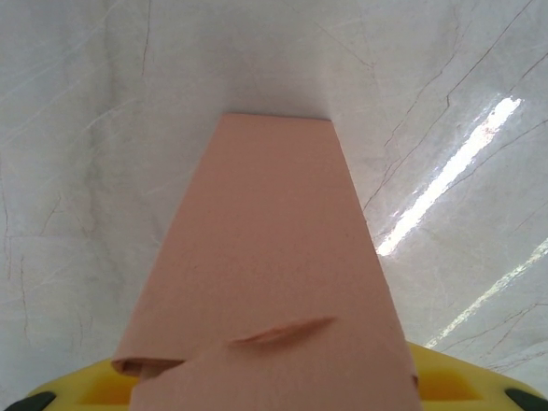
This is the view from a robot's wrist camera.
Question: Work out how far the spot at (455,222) is from the camera's viewpoint. (Unit: centimetres) No need to be exact.
Answer: 15

Question: Ranking the spot at (20,356) and the spot at (450,69) by distance from the camera, which comes out farther?
Answer: spot at (20,356)

Question: How far would I have to move to get from the spot at (450,69) to the spot at (455,222) in a straight line (centimetres)? No need to be exact.
Answer: 6

Question: How far does the camera sit from the spot at (385,22) (centimetres)? No need to be exact.
Answer: 12

